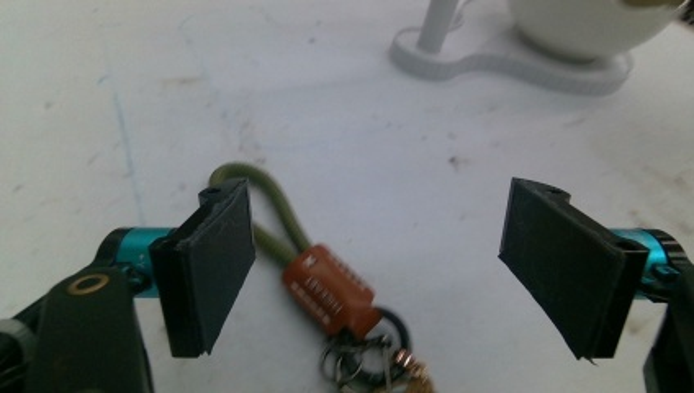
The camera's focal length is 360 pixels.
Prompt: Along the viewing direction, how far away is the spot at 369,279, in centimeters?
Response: 15.8 cm

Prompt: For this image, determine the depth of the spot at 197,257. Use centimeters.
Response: 7.1 cm

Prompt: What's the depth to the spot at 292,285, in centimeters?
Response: 14.1 cm

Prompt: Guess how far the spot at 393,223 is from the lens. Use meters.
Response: 0.181 m

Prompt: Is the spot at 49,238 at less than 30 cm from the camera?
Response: Yep

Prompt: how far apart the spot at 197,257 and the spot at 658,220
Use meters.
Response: 0.264 m

